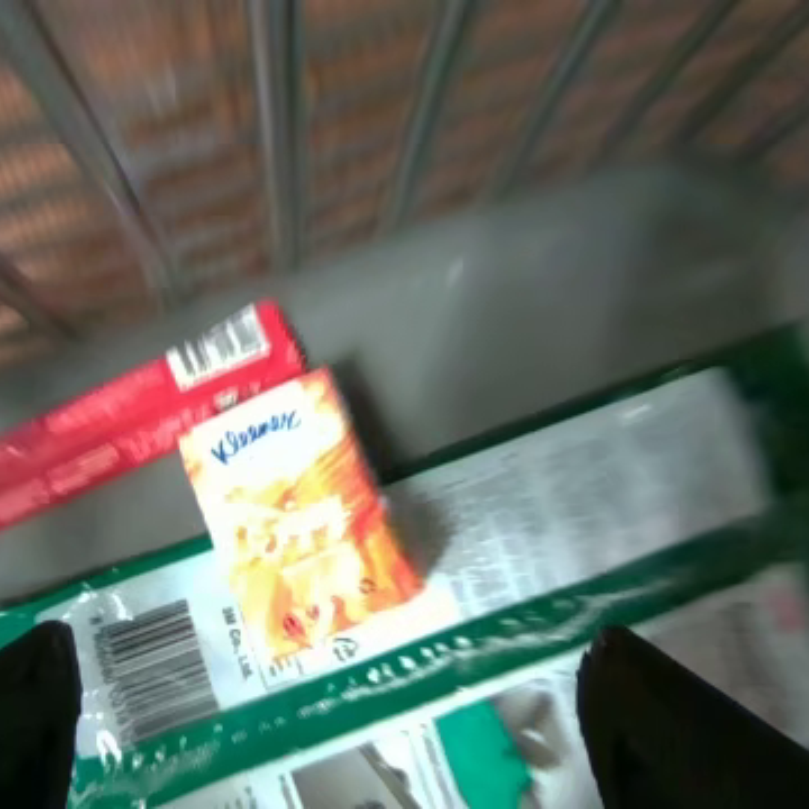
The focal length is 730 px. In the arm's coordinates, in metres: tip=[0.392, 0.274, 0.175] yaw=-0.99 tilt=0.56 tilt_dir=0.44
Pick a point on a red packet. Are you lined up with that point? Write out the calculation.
Red packet: at (50, 439)
Where the gripper would land: (286, 565)
Offset right in the image: about -0.075 m
Offset up in the image: about 0.036 m
Image right, in the arm's axes = (cos(yaw), sin(yaw)) = (cos(-0.99), sin(-0.99)) = (0.549, -0.836)
Image up, in the arm's axes = (-sin(yaw), cos(yaw)) = (0.836, 0.549)
Move = offset right * image right + offset up * image up = -0.075 * (0.549, -0.836) + 0.036 * (0.836, 0.549) = (-0.011, 0.082) m
New position = tip + move = (0.392, 0.274) + (-0.011, 0.082) = (0.381, 0.356) m
Distance to move = sqrt((-0.011)^2 + 0.082^2) = 0.083 m
Lined up (within 0.02 m)? 0.083 >= 0.02, so no
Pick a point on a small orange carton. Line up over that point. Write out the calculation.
Small orange carton: at (291, 515)
Where the gripper would land: (286, 565)
Offset right in the image: about 0.001 m
Offset up in the image: about 0.014 m
Image right, in the arm's axes = (cos(yaw), sin(yaw)) = (cos(-0.99), sin(-0.99)) = (0.549, -0.836)
Image up, in the arm's axes = (-sin(yaw), cos(yaw)) = (0.836, 0.549)
Move = offset right * image right + offset up * image up = 0.001 * (0.549, -0.836) + 0.014 * (0.836, 0.549) = (0.012, 0.007) m
New position = tip + move = (0.392, 0.274) + (0.012, 0.007) = (0.404, 0.281) m
Distance to move = sqrt(0.012^2 + 0.007^2) = 0.014 m
Lined up already (within 0.02 m)? 0.014 < 0.02, so yes
